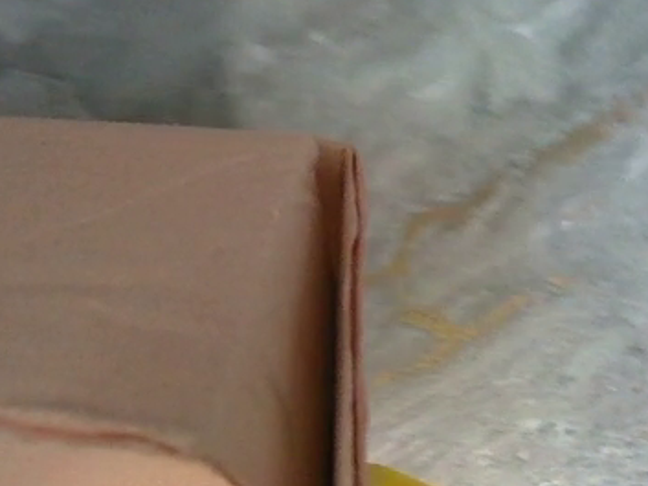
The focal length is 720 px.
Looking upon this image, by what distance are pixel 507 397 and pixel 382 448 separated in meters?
0.022

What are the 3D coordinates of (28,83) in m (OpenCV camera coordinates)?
(-0.035, -0.019, 0.085)

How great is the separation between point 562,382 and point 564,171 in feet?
0.107

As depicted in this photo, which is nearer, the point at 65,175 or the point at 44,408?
the point at 44,408

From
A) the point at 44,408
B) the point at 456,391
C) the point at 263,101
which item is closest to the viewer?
the point at 44,408

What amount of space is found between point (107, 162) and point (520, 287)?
0.173 feet

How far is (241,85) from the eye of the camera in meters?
0.081

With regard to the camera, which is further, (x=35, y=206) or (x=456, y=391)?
(x=456, y=391)

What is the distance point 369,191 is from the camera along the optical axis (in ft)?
0.282

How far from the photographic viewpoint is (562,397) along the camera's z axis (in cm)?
10.0

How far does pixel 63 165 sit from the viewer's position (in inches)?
3.28

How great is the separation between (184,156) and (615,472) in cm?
7.7

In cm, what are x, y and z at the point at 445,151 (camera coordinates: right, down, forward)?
(1.4, -1.0, 8.2)

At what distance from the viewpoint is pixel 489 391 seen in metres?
0.101

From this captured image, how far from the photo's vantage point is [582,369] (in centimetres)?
9.6

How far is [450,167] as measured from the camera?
83 millimetres

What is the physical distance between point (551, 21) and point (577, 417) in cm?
5.7

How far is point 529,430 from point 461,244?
34 millimetres

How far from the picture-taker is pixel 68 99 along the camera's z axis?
8.5 centimetres

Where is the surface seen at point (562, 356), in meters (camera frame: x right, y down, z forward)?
(0.032, 0.015, 0.096)

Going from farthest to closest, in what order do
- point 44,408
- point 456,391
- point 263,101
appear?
point 456,391 > point 263,101 > point 44,408

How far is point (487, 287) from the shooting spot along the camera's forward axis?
9.1cm

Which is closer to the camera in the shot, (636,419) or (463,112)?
(463,112)
